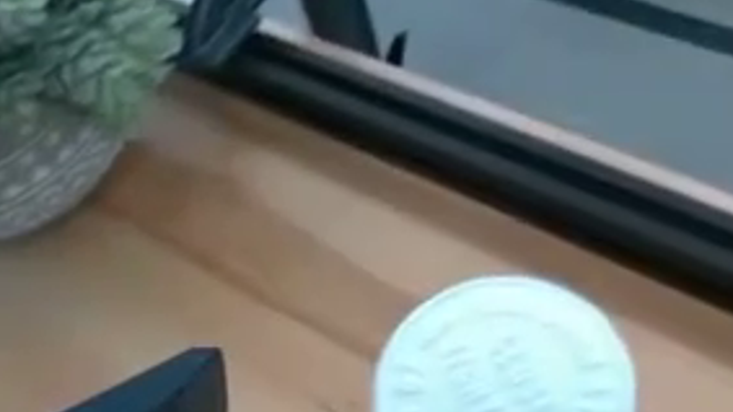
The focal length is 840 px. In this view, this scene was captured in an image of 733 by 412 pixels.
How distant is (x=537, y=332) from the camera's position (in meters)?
0.141

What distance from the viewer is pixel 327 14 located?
387 mm

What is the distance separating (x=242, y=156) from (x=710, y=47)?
1253 millimetres

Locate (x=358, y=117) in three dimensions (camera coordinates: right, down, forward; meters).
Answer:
(-0.002, -0.031, 0.298)

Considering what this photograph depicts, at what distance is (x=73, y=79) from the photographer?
0.236 metres

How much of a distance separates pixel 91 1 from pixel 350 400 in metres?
0.138

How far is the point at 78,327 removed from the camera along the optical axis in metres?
0.284

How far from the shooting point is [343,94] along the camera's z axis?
1.008 feet

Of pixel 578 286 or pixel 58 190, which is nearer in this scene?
pixel 578 286

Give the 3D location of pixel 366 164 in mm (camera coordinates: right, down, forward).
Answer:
(1, -15, 304)

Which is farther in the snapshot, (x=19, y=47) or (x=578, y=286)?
(x=578, y=286)

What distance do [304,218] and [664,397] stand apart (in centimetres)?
13.4

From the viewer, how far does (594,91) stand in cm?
135.7

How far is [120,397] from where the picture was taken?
0.090 metres

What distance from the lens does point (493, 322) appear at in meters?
0.144

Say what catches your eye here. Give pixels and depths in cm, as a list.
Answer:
- pot [37,172]: 28.2 cm
